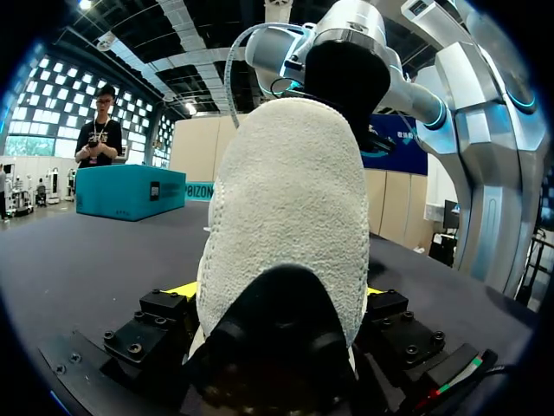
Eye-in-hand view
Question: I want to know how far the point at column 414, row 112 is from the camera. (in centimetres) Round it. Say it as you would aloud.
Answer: Thirty-six centimetres.

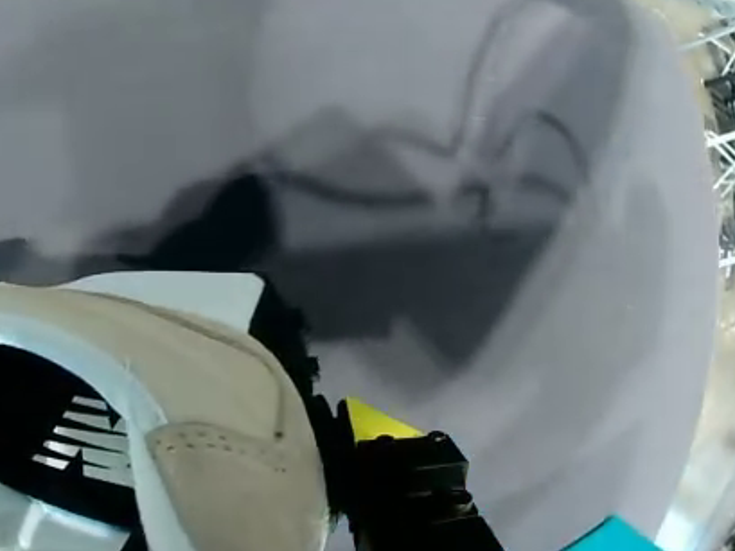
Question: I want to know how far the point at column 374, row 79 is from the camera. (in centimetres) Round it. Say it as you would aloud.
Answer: Twenty-two centimetres.

